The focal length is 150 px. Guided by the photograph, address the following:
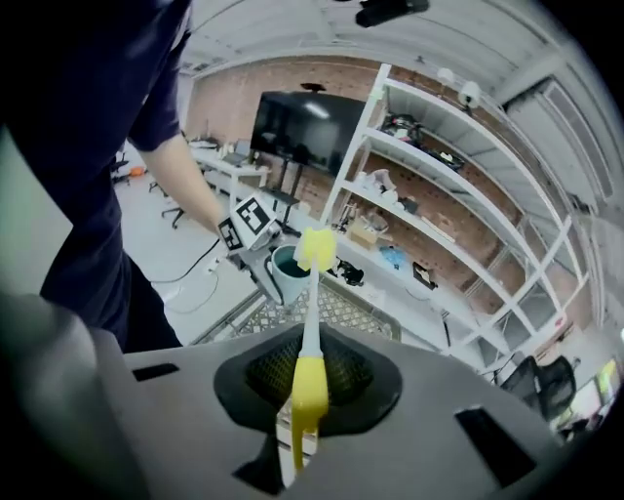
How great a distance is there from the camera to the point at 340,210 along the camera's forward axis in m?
1.744

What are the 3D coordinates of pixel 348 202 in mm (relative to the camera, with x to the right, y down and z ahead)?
(423, -586, 1681)

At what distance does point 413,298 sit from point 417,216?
109.2cm

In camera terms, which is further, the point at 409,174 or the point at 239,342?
the point at 409,174

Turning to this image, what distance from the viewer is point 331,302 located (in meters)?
0.613

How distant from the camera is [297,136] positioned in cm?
119.7

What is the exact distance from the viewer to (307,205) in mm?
1964

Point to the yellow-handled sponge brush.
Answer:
[310, 333]

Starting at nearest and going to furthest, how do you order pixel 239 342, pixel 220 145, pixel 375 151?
pixel 239 342, pixel 375 151, pixel 220 145

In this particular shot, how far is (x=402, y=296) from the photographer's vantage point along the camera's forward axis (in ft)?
5.102

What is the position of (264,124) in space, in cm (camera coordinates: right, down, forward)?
(-52.4, -138.4, 127.1)

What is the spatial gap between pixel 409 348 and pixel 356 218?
3.914ft

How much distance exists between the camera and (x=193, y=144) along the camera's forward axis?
79.69 inches

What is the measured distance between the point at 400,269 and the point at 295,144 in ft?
4.906

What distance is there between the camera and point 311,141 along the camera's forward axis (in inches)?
45.98

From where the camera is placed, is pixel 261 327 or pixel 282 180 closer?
pixel 261 327

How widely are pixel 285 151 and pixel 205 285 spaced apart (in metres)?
1.470

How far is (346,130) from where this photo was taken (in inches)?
39.32
